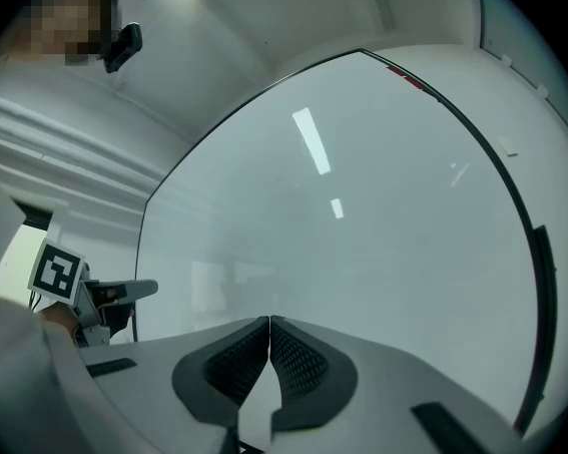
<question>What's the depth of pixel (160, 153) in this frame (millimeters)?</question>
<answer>~1360 millimeters</answer>
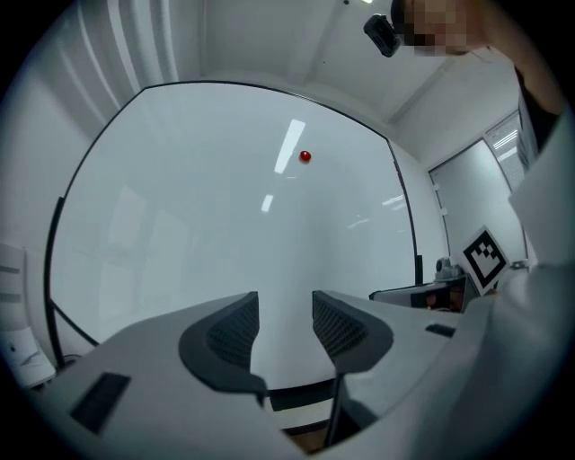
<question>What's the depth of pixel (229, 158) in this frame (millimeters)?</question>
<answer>~273 millimeters</answer>
